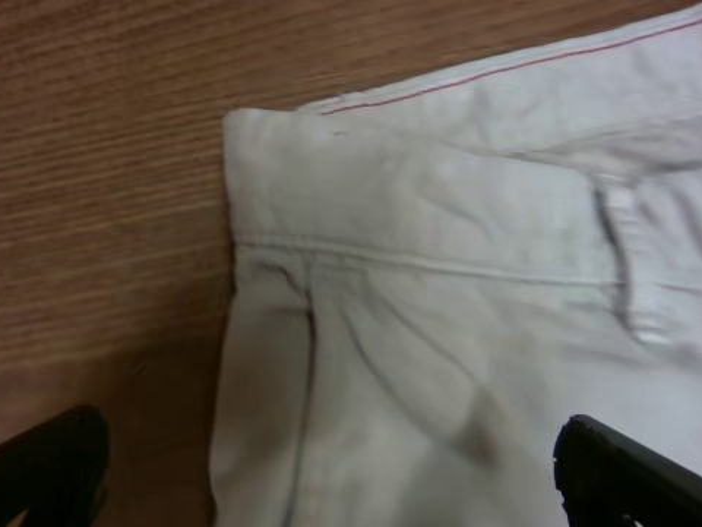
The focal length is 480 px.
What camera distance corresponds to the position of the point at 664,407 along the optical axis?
15.5 cm

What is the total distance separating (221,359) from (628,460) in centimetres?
11.5

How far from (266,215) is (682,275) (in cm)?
14.2

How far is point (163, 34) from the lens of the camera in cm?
17.0

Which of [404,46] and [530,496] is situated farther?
[404,46]

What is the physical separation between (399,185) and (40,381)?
13.4 cm

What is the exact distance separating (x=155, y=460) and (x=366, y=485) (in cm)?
6.6

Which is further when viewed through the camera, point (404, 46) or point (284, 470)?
point (404, 46)

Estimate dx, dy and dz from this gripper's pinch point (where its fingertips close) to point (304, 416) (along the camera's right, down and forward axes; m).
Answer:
(-0.011, 0.015, 0.055)

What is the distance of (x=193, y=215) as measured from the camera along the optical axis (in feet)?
0.523

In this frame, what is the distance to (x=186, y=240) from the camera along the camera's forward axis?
15.8 centimetres

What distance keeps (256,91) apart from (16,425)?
136 mm

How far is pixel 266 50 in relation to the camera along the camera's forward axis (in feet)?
0.559

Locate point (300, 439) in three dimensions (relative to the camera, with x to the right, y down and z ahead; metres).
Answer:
(-0.016, 0.056, 0.149)

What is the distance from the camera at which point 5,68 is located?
0.165m

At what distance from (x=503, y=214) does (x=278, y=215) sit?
77 millimetres

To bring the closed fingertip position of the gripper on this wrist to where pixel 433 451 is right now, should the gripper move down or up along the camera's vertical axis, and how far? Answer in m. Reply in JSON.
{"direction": "down", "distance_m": 0.025}

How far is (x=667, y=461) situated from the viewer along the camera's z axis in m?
0.074

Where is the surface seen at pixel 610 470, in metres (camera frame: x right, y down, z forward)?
(0.043, 0.034, 0.079)

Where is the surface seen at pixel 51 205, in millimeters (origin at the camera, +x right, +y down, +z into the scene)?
(-102, -20, 158)

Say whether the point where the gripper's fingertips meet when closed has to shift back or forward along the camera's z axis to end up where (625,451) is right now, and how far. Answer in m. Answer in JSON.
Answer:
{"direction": "back", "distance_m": 0.019}

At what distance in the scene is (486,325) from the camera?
0.157 m

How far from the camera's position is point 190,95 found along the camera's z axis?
166 millimetres

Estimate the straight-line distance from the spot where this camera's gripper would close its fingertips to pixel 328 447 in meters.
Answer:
0.059

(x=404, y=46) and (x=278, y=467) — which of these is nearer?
(x=278, y=467)
